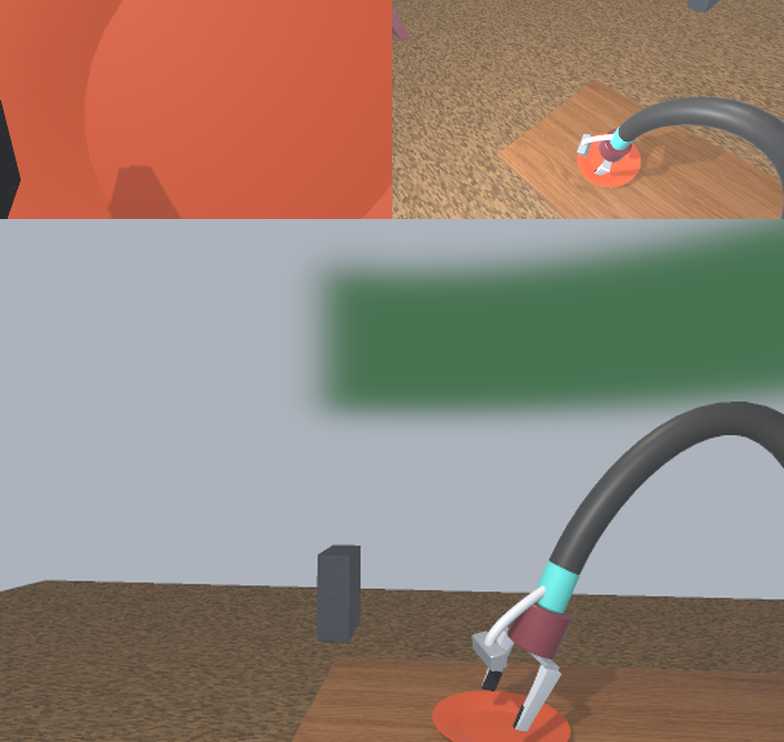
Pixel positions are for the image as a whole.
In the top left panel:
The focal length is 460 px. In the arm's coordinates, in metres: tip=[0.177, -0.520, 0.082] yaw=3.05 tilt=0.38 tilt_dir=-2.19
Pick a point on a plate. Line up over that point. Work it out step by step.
Plate: at (222, 36)
Going straight down, the gripper lands at: (169, 74)
Error right in the picture ≈ 0.016 m
Error up in the picture ≈ 0.011 m
Picture right, in the arm's axes = (cos(yaw), sin(yaw)) = (cos(3.05), sin(3.05)) = (-0.996, 0.091)
Picture up, in the arm's axes = (-sin(yaw), cos(yaw)) = (-0.091, -0.996)
Move = error right × picture right + error up × picture up = 0.016 × (-0.996, 0.091) + 0.011 × (-0.091, -0.996) = (-0.017, -0.009) m
New position = tip + move = (0.177, -0.520) + (-0.017, -0.009) = (0.160, -0.529) m
Length of the move = √((-0.017)² + (-0.009)²) = 0.019 m
Lined up to begin with (within 0.02 m)? 0.019 < 0.02, so yes
